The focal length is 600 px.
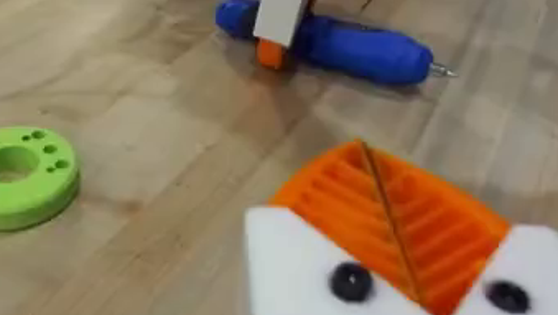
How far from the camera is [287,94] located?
0.526 metres

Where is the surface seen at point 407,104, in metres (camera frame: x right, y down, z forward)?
(0.111, -0.046, 0.538)

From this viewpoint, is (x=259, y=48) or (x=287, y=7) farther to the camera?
(x=259, y=48)

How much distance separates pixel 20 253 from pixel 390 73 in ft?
1.115

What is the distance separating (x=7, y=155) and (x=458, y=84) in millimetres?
399

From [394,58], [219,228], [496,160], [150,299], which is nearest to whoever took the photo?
[150,299]

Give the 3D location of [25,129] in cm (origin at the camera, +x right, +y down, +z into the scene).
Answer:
(-18.1, -2.0, 41.2)

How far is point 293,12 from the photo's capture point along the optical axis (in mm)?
495

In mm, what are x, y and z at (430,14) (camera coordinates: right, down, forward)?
(168, -161, 690)

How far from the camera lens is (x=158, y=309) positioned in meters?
0.336

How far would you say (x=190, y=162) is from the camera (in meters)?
0.438

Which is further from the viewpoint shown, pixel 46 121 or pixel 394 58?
pixel 394 58

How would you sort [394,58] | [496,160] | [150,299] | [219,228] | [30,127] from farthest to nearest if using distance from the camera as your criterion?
1. [394,58]
2. [496,160]
3. [30,127]
4. [219,228]
5. [150,299]

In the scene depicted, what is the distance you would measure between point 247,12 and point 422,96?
0.179 metres

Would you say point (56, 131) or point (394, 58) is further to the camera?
point (394, 58)

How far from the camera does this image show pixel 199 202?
0.409 m

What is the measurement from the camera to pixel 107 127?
459 mm

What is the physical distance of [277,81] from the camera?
54.1 centimetres

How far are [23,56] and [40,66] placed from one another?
2.4cm

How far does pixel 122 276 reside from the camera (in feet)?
1.148

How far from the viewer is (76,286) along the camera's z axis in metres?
0.340

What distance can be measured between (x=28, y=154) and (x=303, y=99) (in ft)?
0.770

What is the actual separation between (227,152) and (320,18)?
0.177 m
